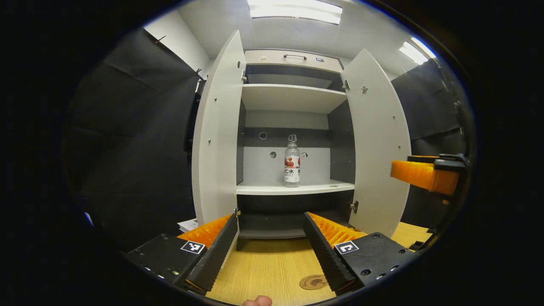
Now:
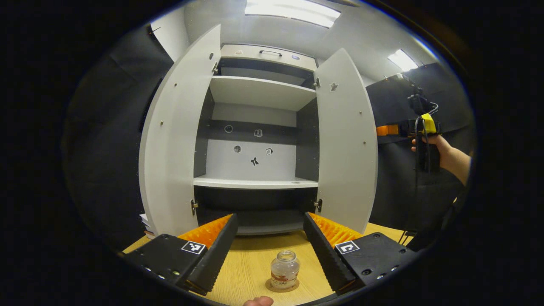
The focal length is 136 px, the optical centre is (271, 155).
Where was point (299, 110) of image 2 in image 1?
[330, 113]
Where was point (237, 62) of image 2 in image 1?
[263, 68]
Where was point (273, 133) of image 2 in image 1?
[306, 137]
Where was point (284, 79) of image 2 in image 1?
[311, 83]
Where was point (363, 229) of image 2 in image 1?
[392, 229]
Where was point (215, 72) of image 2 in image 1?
[244, 80]
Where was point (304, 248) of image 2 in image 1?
hidden
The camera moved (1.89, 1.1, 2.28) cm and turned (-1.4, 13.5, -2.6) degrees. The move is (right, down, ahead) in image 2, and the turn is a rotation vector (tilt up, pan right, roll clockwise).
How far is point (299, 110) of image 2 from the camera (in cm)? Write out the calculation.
Match in image 1: (330, 113)
Lens distortion: too large to triangulate
Depth by eye ≈ 70.0 cm
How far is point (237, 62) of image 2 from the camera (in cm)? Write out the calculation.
Match in image 1: (263, 68)
Lens distortion: too large to triangulate
Depth by eye ≈ 47.7 cm
